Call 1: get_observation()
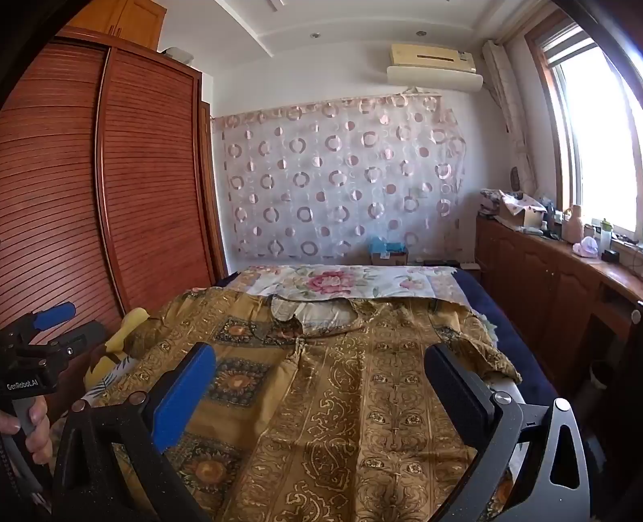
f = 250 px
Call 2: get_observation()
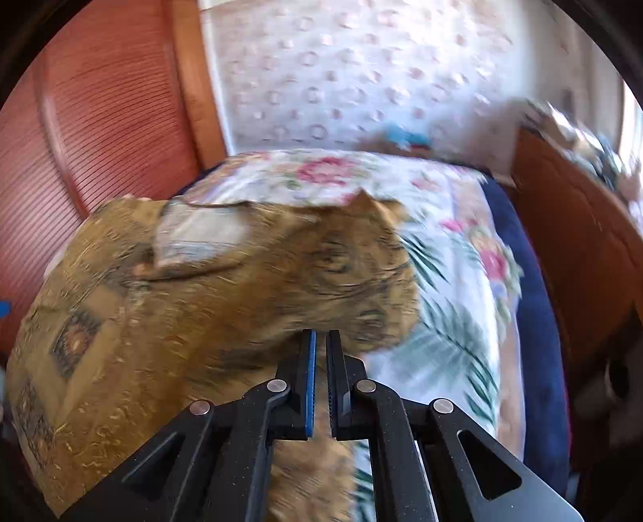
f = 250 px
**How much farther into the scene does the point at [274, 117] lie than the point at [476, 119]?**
1.5 ft.

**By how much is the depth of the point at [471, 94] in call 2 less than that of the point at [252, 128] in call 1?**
2.4 ft.

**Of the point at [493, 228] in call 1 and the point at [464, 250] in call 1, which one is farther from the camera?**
The point at [464, 250] in call 1.

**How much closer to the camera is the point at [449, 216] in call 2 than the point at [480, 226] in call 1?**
3.3 ft.

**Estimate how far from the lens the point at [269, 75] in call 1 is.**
5.6 ft.

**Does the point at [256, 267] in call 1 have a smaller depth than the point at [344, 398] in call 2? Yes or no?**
No.

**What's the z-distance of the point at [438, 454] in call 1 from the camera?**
0.5 ft.

